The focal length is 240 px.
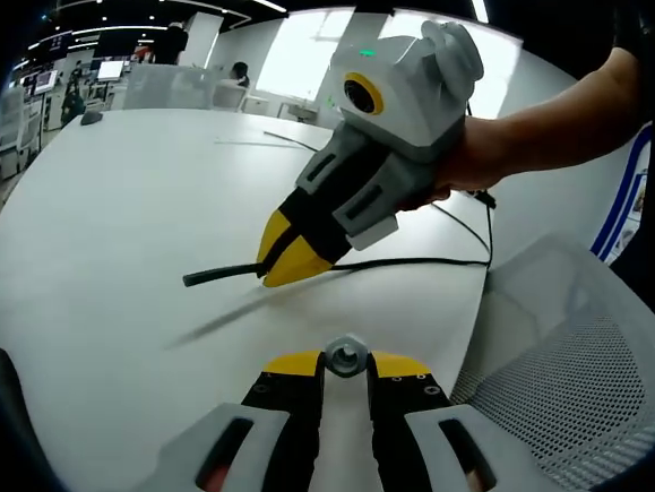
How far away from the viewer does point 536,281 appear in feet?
0.85

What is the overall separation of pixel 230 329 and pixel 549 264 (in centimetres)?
42.9

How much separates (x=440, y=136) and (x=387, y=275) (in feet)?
0.57

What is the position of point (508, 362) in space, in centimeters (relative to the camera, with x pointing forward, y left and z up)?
(16.5, -17.6, -11.7)

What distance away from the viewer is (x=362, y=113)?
0.12m

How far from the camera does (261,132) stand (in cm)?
69.5

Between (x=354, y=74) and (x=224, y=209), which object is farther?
(x=224, y=209)

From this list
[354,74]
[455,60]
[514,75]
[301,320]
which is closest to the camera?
[455,60]

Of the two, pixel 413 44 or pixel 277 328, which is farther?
pixel 277 328

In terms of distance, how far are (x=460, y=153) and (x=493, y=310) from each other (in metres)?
0.27

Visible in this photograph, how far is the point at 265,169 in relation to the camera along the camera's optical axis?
40.6cm

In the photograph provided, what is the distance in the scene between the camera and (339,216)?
5.70 inches

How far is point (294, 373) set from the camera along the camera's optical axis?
87 mm

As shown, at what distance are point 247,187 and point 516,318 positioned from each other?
418 millimetres

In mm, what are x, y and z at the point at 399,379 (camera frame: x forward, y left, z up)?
(80, -28, -53)

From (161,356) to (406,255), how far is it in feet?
0.98

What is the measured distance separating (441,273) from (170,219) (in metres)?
0.34

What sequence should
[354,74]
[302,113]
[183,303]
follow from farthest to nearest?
[302,113]
[183,303]
[354,74]

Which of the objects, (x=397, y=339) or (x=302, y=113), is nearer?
(x=397, y=339)

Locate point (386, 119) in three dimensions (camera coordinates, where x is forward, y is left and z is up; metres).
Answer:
(0.113, -0.031, 0.068)

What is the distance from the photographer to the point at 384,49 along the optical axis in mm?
85

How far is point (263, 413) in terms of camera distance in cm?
5.8

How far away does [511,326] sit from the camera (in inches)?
8.97
